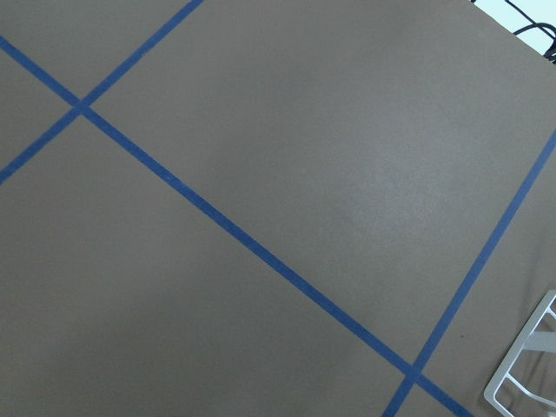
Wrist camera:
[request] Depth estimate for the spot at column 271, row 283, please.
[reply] About 36.1cm from the camera.
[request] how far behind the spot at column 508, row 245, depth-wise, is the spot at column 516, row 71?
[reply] Estimated 6.1cm.
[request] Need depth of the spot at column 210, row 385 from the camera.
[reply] It's about 33.1cm away.
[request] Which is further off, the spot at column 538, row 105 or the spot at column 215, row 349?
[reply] It's the spot at column 538, row 105.
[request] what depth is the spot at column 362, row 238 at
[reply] Close to 38.5cm.
